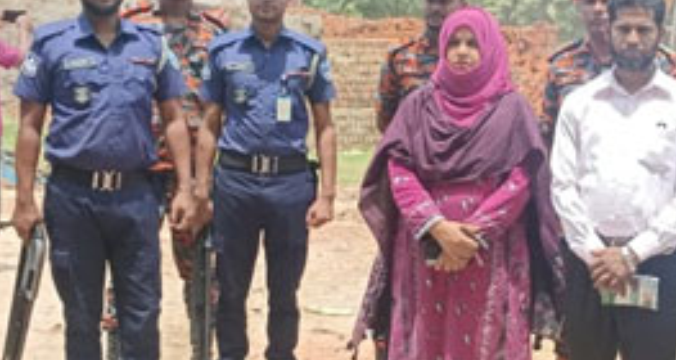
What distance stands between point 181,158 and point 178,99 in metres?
0.26

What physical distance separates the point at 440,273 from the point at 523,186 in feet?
1.46

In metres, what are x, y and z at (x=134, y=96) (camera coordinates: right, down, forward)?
(-0.83, -0.34, 4.72)

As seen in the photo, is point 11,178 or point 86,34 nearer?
point 86,34

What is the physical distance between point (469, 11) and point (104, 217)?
5.56 ft

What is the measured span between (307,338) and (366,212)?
100 inches

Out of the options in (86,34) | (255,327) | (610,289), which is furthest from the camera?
(255,327)

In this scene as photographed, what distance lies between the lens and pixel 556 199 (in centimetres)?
411

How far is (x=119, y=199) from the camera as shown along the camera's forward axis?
474 cm

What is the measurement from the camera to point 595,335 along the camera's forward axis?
4.11 m

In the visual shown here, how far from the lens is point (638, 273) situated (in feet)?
13.2

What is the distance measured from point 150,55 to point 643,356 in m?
2.29

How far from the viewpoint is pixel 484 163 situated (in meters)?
4.23

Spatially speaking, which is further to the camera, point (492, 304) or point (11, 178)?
point (11, 178)

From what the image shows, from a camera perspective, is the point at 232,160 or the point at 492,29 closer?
the point at 492,29

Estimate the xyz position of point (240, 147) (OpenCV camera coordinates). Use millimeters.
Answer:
(-441, -145, 5210)

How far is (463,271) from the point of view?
4.30 metres

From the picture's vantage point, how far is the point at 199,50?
568 centimetres

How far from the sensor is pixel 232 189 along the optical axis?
5228mm

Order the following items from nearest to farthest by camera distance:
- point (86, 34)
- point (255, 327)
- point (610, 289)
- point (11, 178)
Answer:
1. point (610, 289)
2. point (86, 34)
3. point (255, 327)
4. point (11, 178)

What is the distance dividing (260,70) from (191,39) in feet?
2.03

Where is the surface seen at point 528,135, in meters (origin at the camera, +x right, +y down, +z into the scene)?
(0.70, -0.17, 4.29)

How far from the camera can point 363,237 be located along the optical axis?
33.2 feet
